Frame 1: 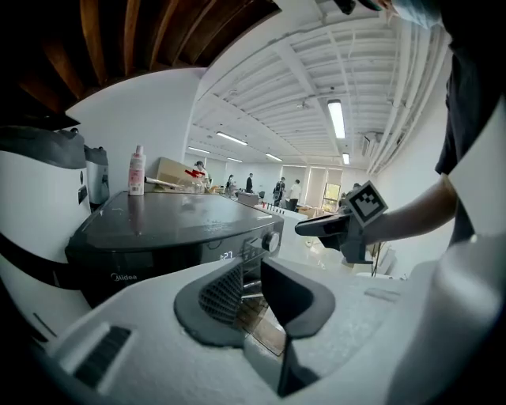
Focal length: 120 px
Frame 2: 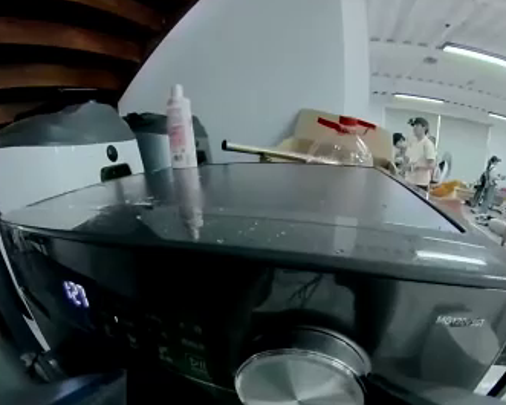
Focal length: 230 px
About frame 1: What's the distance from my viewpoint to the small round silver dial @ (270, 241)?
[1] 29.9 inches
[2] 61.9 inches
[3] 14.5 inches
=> 3
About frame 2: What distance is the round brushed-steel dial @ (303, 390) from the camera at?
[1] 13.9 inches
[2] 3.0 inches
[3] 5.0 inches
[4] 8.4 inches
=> 2
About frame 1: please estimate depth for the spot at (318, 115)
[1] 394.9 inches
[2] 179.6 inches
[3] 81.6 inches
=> 3
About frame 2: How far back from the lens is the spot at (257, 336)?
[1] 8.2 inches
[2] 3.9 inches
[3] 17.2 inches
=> 2
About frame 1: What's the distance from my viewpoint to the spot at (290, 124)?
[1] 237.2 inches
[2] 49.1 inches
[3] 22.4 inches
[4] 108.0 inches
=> 4
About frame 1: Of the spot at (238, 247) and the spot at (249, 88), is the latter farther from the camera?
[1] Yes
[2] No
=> 1
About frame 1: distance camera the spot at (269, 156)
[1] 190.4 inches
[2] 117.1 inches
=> 1
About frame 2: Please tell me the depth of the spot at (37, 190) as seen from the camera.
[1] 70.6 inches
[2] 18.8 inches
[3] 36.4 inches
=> 2
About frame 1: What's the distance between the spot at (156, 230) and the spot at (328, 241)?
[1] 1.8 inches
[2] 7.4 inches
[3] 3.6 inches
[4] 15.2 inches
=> 4
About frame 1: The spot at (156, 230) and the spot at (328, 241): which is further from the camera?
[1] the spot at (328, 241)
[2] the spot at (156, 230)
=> 1
